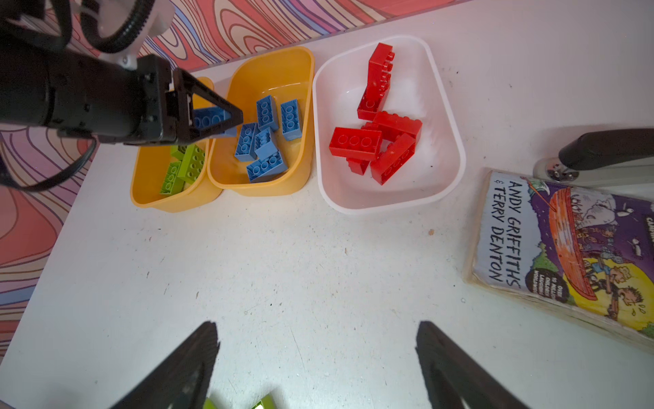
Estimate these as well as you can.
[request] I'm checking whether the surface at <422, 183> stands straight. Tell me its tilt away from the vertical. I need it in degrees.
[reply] 88°.
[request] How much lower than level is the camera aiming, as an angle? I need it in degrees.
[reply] 64°.
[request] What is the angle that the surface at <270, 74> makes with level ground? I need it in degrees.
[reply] 79°.
